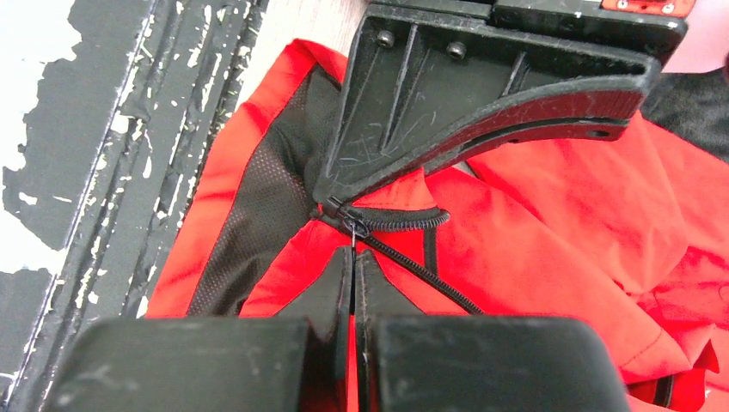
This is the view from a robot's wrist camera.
Looking through the camera, the surface at (x=499, y=181) is about 31.4 cm away.
Between the surface at (x=664, y=201) and the surface at (x=501, y=59), the one that comes first in depth is the surface at (x=501, y=59).
Going straight from the surface at (x=427, y=26) to the surface at (x=499, y=181) covers 21.2 cm.
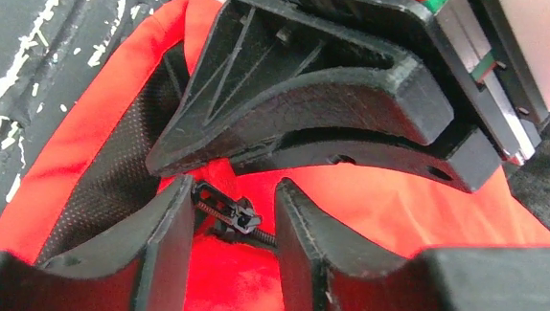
Looking through the camera, the surface at (x=320, y=182) is about 25.6 cm away.
Between the surface at (x=492, y=46) and the surface at (x=30, y=82), the one that comes first in depth is the surface at (x=492, y=46).
Going straight from the surface at (x=320, y=182) to the surface at (x=136, y=122) covers 11.4 cm.
